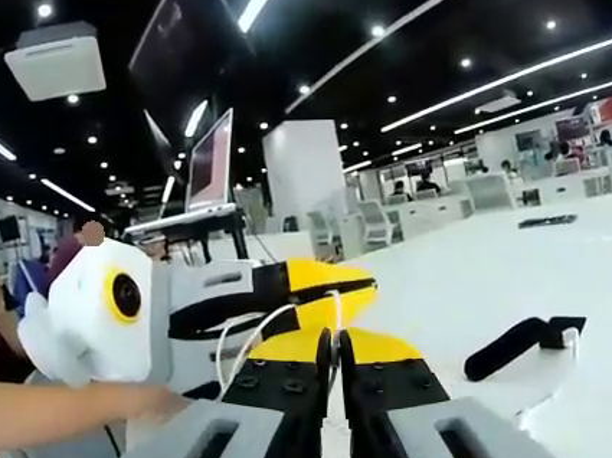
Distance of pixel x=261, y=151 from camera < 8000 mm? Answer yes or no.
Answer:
Yes.
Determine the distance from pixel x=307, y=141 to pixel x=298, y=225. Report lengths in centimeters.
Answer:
136.8 cm.
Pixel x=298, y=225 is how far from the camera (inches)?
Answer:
184.1 in.
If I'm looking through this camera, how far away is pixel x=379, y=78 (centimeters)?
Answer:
394.5 cm.
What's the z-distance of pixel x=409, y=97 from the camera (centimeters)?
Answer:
442.2 cm.
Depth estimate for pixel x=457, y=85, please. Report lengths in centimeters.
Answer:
402.1 cm.
